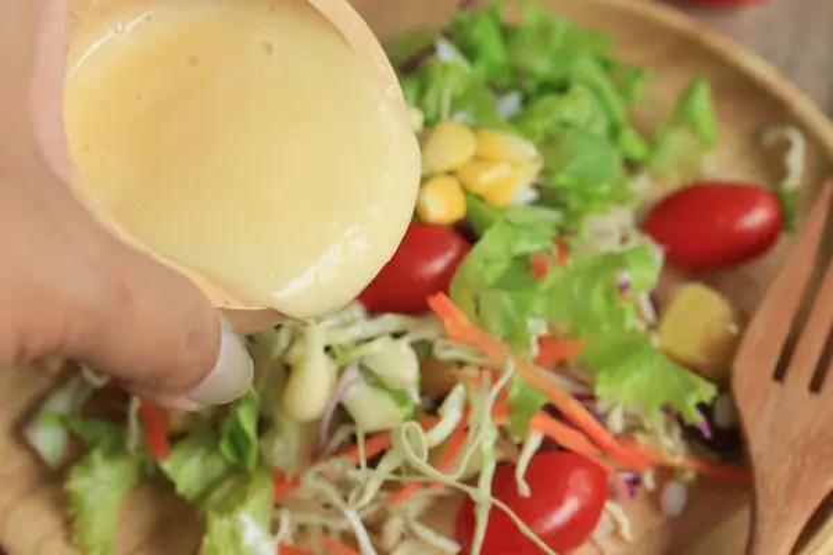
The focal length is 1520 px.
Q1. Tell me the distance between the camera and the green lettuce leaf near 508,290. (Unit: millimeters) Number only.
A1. 321

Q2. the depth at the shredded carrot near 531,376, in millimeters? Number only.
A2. 315

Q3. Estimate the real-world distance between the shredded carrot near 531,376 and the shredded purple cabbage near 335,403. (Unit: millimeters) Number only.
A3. 41

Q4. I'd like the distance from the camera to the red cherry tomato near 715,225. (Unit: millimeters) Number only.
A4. 338

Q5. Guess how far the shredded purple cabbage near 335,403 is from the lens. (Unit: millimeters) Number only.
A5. 316

